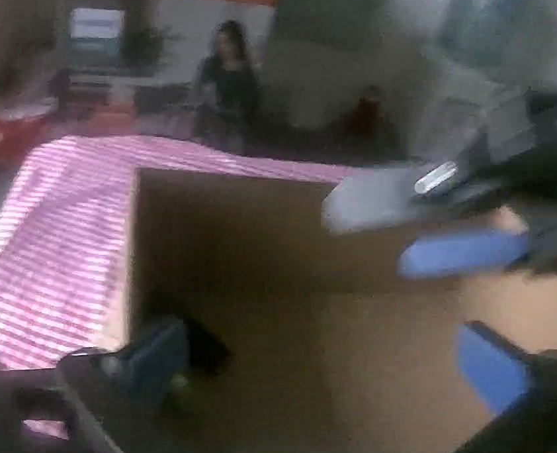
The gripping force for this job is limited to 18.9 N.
[request] What depth does the camera see pixel x=96, y=114 at, in centimetres? A rough figure will do. Don't use digits.
[reply] ninety-nine centimetres
[request] Is pixel x=4, y=161 more distant from the camera than 200 centimetres?
[reply] nope
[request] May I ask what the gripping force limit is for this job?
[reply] The gripping force limit is 18.9 N.
[request] Depth order question: does pixel x=287, y=87 come after the open cardboard box at pixel x=268, y=302 going away from the camera?
[reply] yep
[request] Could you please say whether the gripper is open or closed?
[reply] The gripper is open.
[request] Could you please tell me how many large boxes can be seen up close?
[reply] There is one large box up close.
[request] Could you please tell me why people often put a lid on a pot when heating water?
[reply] A lid keeps heat in, so the water boils sooner.
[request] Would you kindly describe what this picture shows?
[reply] A blurry view past blue-tipped gripper fingers shows an open brown cardboard box on a pink and white patterned cloth, with a person in the dim room behind.
